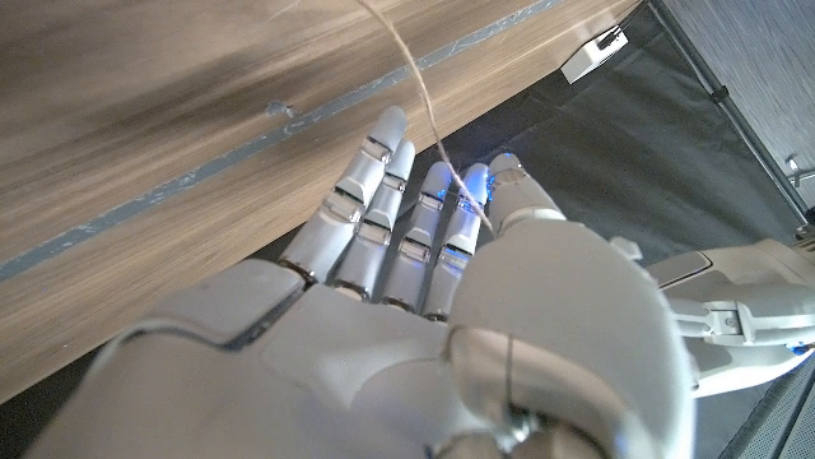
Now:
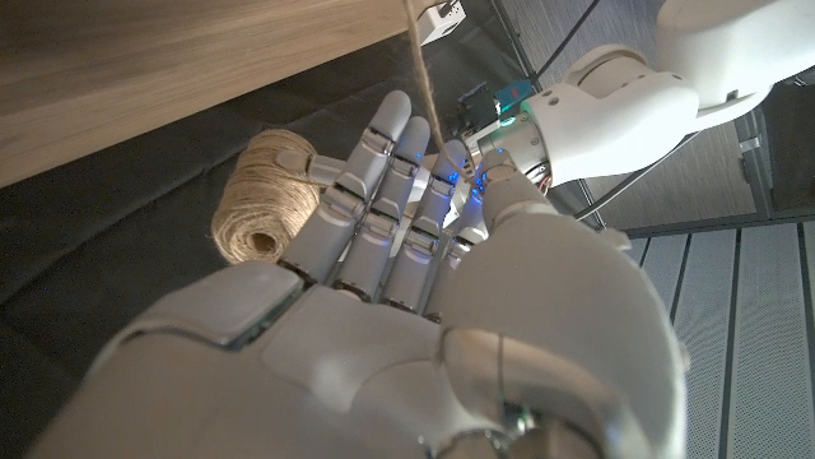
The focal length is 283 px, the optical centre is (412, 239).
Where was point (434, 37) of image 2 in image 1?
[587, 71]
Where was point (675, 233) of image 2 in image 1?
out of view
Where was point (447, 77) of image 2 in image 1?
[602, 110]
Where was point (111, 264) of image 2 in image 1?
hidden
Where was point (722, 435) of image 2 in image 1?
out of view
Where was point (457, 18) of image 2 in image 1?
[618, 46]
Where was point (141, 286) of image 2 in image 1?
hidden
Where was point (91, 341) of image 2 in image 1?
hidden
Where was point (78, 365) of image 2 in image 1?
hidden
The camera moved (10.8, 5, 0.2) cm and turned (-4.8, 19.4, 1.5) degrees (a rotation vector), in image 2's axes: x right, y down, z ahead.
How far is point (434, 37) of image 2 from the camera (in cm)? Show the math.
In image 1: (587, 71)
Lens distortion: small, but non-square pixels can throw off triangulation
Estimated depth ~ 75.9 cm
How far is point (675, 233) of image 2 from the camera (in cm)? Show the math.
In image 1: out of view, so can't triangulate
Estimated depth ~ 177.4 cm
